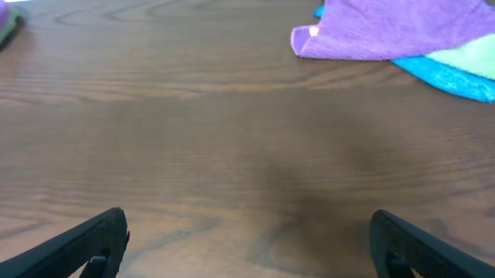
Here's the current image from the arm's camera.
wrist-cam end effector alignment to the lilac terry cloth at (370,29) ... 17.8 cm to the right and 6.4 cm up
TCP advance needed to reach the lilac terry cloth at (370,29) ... 32.1 cm
